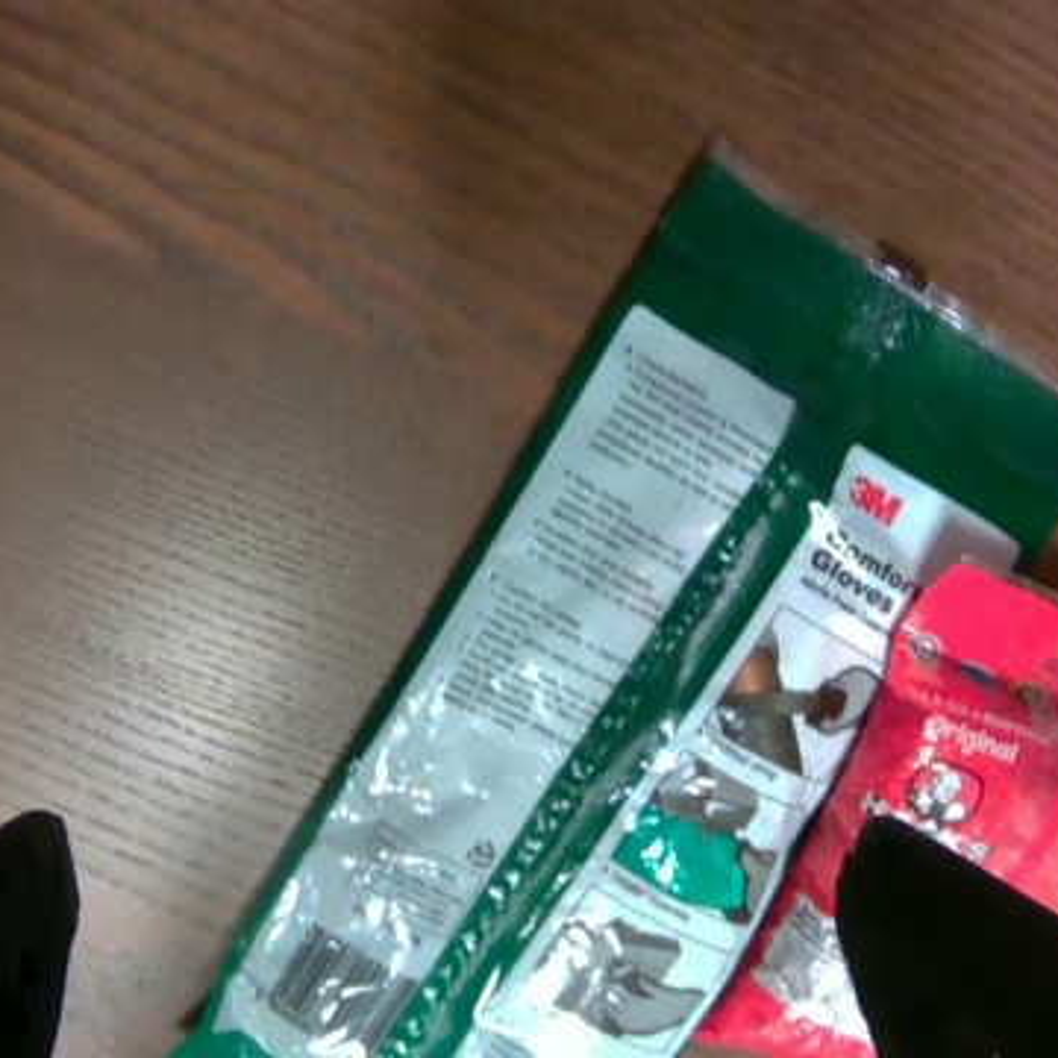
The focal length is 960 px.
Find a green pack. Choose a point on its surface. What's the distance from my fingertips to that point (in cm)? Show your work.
Where the fingertips would meet: at (433, 867), depth ≈ 9.5 cm
Green pack: at (800, 445), depth ≈ 25.4 cm
Ahead = object depth - fingertip depth = 25.4 - 9.5 = 15.9 cm
Right of the fingertips ≈ 9.6 cm
Down from the fingertips ≈ -5.6 cm
Total distance = sqrt(ahead^2 + right^2 + down^2) = sqrt(15.9^2 + 9.6^2 + (-5.6)^2) = 19.4 cm
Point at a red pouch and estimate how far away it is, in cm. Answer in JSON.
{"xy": [1053, 747], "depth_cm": 25.0}
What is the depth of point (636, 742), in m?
0.263
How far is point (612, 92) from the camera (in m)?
0.243
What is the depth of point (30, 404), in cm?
25.3
